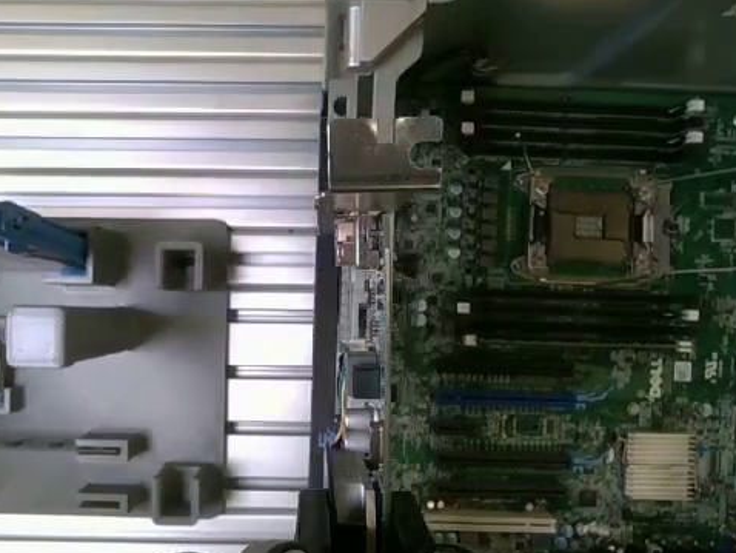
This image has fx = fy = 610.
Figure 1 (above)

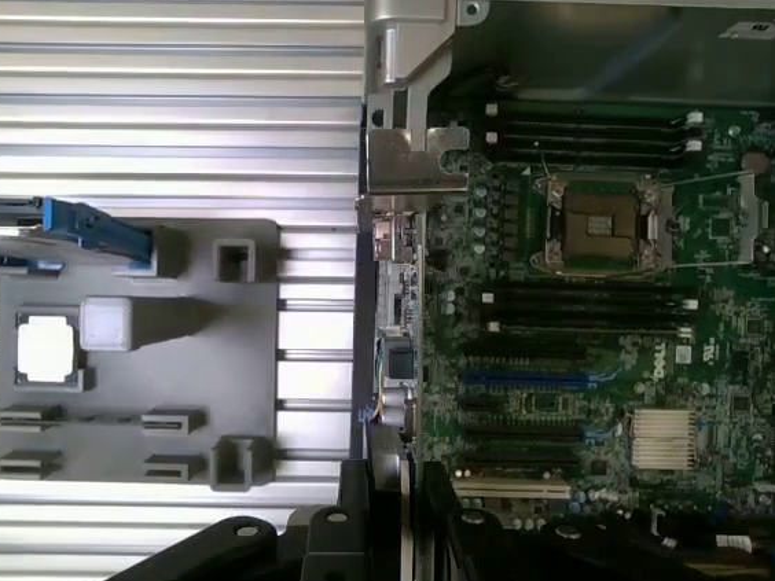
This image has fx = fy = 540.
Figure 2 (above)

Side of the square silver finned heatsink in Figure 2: right.
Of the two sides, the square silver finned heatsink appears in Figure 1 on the right.
